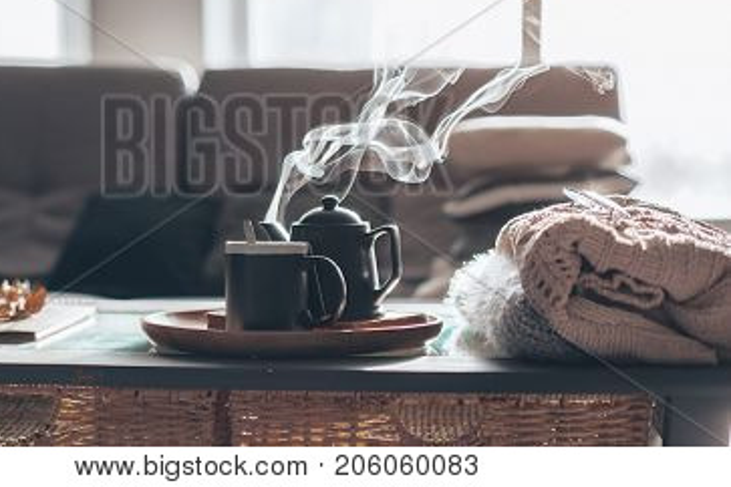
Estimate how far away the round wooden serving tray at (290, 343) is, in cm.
238.2
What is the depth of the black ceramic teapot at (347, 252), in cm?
246.2
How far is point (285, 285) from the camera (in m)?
2.400
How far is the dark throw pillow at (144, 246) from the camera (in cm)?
380.9
